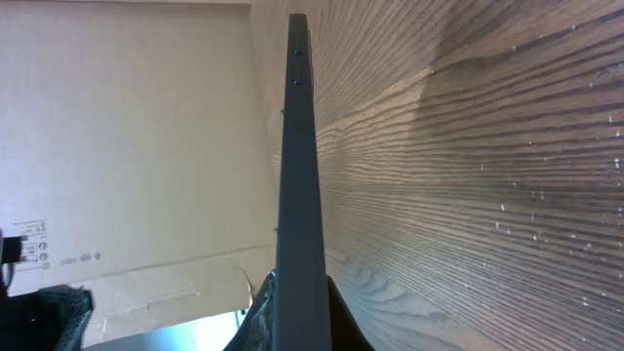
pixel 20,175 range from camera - 66.2 centimetres
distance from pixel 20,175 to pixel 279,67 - 59.8 centimetres
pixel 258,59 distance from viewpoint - 73.4 centimetres
